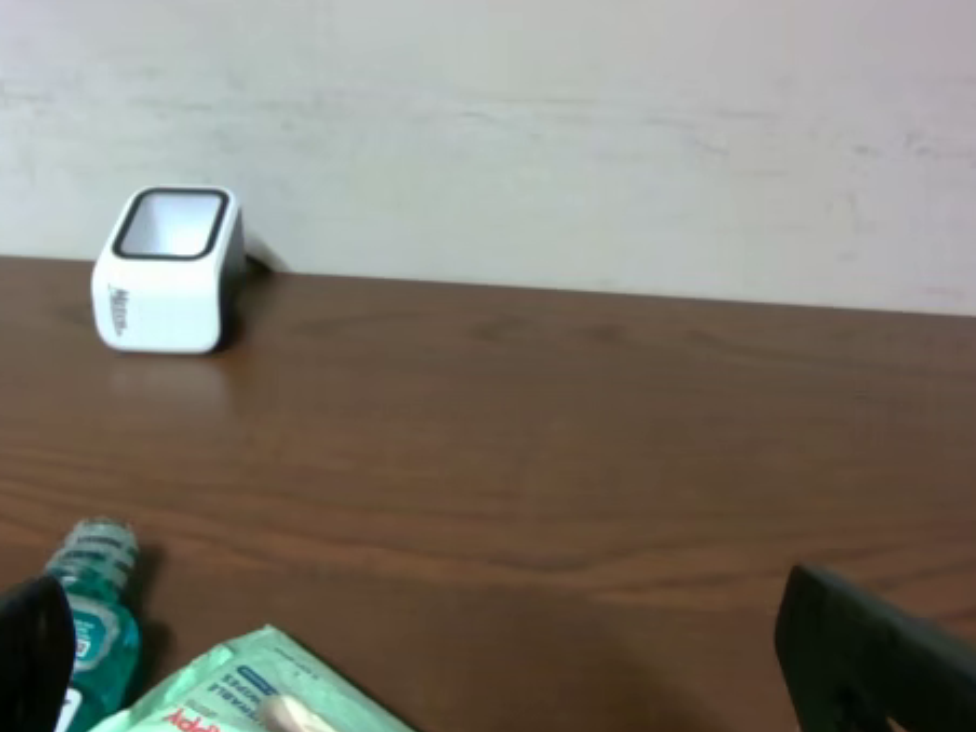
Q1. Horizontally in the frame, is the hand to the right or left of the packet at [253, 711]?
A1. right

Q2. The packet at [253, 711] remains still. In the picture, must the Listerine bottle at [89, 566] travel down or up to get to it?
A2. down

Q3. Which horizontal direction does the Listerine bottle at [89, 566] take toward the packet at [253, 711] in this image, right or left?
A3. right

